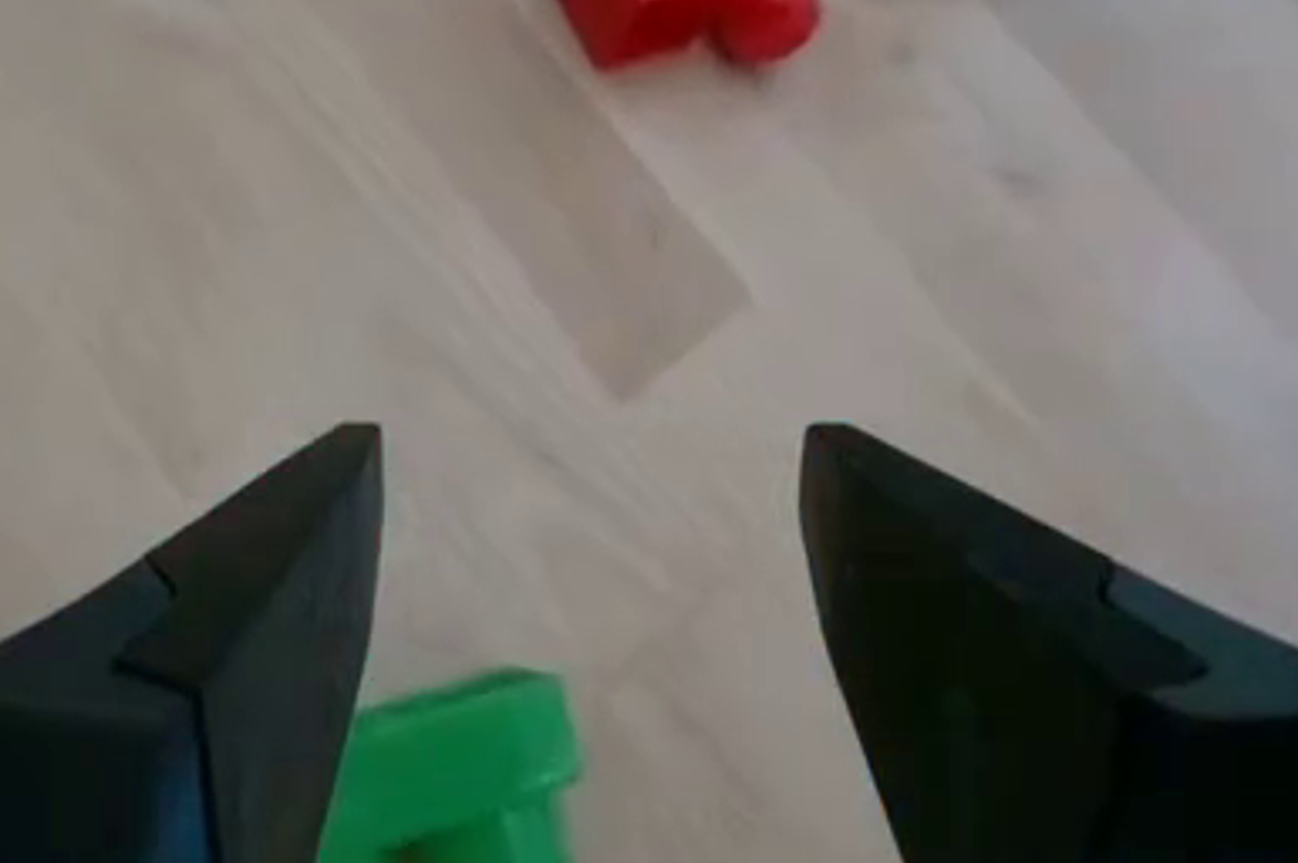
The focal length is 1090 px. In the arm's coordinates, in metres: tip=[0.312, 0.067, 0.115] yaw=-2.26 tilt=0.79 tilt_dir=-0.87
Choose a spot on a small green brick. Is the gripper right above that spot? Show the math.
Small green brick: at (450, 770)
Going straight down, the gripper lands at: (425, 616)
Error right in the image ~ 0.001 m
Error up in the image ~ -0.029 m
Image right, in the arm's axes = (cos(yaw), sin(yaw)) = (cos(-2.26), sin(-2.26)) = (-0.636, -0.772)
Image up, in the arm's axes = (-sin(yaw), cos(yaw)) = (0.772, -0.636)
Move = error right * image right + error up * image up = 0.001 * (-0.636, -0.772) + (-0.029) * (0.772, -0.636) = (-0.023, 0.018) m
Goal = tip + move = (0.312, 0.067) + (-0.023, 0.018) = (0.289, 0.085) m
Length of the move = sqrt((-0.023)**2 + 0.018**2) = 0.029 m
Lined up (within 0.02 m)? 0.029 >= 0.02, so no
